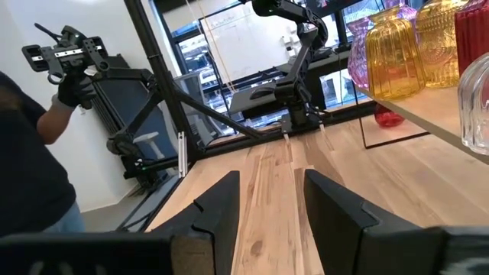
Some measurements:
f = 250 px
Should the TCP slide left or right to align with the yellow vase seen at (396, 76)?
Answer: right
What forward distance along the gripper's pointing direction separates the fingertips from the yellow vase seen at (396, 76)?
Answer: ~21.4 cm
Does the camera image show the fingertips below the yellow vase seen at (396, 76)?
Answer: yes
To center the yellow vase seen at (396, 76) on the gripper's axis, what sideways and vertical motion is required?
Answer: right by 16.8 cm / up by 2.1 cm
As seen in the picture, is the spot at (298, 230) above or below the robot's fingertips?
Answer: below
